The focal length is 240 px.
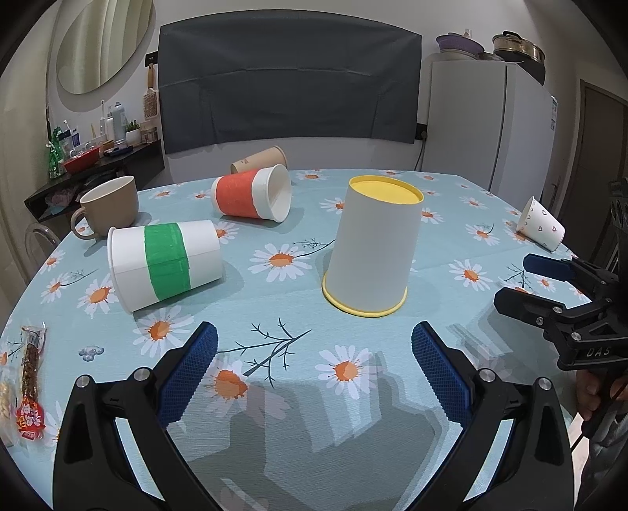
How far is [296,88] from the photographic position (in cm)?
80.2

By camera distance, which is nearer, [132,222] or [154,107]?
[132,222]

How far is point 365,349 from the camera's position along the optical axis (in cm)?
15.6

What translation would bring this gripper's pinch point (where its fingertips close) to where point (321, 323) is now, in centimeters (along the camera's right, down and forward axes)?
(0.6, 1.5, 4.4)

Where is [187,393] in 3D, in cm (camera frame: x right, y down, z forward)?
(-4.7, 5.1, 7.1)

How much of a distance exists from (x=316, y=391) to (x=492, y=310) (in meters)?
0.181

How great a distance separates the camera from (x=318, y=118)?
89.5cm

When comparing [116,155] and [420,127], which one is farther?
[420,127]

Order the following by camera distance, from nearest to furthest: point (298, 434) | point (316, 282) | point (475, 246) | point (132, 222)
point (298, 434)
point (316, 282)
point (475, 246)
point (132, 222)

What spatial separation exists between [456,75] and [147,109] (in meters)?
1.330

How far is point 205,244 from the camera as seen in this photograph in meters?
0.175

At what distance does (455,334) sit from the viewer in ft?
0.535

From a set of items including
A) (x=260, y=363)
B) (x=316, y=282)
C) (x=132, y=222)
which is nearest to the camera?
(x=260, y=363)

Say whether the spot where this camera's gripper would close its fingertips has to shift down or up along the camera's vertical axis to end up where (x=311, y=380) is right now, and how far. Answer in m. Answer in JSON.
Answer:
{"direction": "down", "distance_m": 0.042}

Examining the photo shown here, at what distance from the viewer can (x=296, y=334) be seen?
16.6 cm

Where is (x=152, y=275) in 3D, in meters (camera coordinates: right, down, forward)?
(-0.117, 0.014, 0.147)

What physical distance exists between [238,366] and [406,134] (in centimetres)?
121.2

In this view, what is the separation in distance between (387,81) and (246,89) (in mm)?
616

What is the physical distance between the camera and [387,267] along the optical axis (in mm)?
160

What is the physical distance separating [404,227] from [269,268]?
0.131 m

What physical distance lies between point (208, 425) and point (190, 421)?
0.038ft

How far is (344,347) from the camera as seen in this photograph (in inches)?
6.20

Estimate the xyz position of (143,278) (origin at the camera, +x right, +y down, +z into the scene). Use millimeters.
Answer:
(-122, 16, 142)

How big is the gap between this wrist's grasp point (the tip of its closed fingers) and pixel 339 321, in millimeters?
53

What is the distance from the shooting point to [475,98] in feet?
2.156

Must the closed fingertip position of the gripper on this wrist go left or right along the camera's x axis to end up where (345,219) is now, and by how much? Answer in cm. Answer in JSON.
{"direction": "right", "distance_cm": 2.2}

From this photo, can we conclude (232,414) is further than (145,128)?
No
